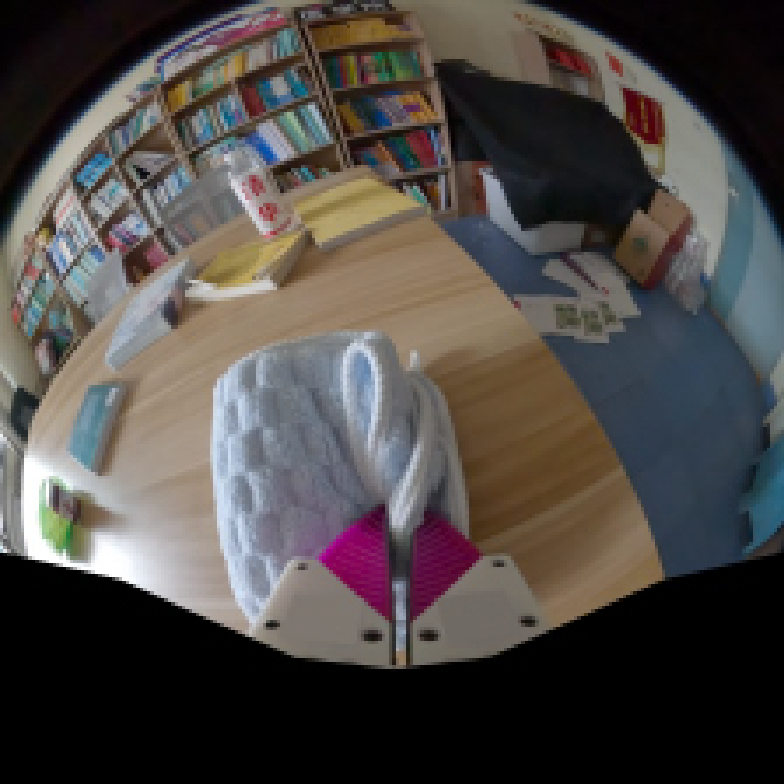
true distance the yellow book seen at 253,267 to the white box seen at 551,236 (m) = 1.49
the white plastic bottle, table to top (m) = 0.20
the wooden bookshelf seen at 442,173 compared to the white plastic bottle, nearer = white plastic bottle
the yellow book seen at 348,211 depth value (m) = 0.47
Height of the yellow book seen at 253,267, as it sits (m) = 0.03
